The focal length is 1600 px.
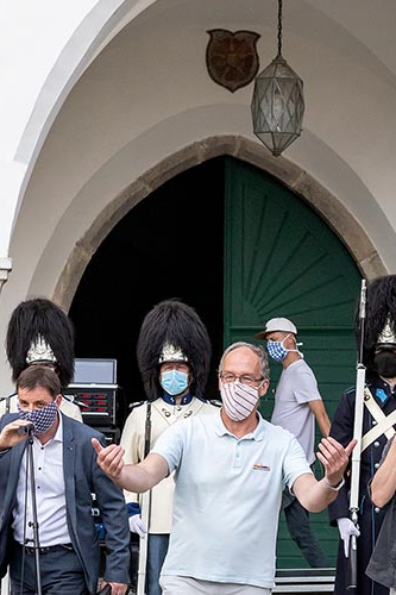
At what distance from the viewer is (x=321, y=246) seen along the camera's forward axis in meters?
11.7

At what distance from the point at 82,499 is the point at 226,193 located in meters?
5.76

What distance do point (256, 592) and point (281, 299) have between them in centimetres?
621

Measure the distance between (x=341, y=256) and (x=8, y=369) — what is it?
2.59 m

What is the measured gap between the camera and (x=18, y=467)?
601 cm

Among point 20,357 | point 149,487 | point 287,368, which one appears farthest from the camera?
point 287,368

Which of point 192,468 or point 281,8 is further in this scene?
point 281,8

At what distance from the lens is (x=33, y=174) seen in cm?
1086

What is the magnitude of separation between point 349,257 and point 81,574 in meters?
6.05

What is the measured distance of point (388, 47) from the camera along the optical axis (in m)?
10.9

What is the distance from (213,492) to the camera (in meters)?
5.55

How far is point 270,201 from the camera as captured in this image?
11.6 m

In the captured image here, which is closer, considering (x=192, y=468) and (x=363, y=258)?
(x=192, y=468)

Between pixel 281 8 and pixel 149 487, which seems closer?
pixel 149 487

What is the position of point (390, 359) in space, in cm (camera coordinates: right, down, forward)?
(85, 28, 707)

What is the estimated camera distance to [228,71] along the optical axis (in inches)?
437

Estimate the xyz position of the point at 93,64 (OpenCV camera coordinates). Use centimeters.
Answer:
(-70, -156, 1091)

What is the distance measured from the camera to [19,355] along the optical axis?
784 cm

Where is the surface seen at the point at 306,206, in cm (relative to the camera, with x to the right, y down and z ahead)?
(78, -66, 1162)

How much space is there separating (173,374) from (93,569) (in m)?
1.97

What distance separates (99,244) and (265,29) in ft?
6.18

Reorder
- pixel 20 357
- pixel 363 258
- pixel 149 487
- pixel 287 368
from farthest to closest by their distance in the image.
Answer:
1. pixel 363 258
2. pixel 287 368
3. pixel 20 357
4. pixel 149 487

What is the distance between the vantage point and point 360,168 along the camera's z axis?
11287 millimetres
